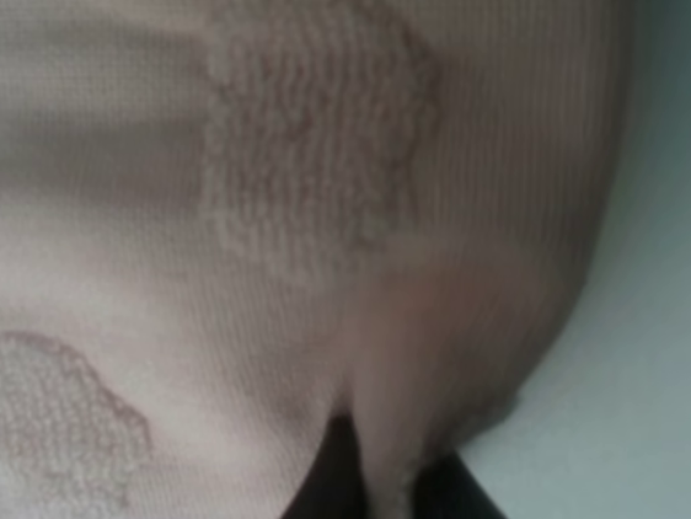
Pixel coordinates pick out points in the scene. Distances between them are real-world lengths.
Query: Length of the straight line joining point column 637, row 493 and point column 620, row 450? Answer in a sentence.
Result: They're about 0.8 centimeters apart.
Query: Need depth of point column 639, row 433 from the camera. Tell me briefly.
Result: Estimated at 11.6 centimeters.
Query: Please report how much more distance separates the camera from point column 544, row 456 than from point column 655, row 33. Tell me briefly.
Result: Roughly 2.1 centimeters.
Query: From the camera, how far is point column 676, row 47? Answer in a sentence.
Result: It's roughly 9.9 centimeters from the lens.
Query: Measure point column 655, row 33 to point column 639, row 433, straight line. Tell me briefly.
Result: About 5.9 centimeters, straight-line.
Query: What's the distance to point column 637, row 493 from the camera position? Tell me briefly.
Result: Approximately 11.9 centimeters.
Query: I want to know how far point column 544, row 456 is from point column 676, row 47. Tell me briefly.
Result: Looks like 6.4 centimeters.
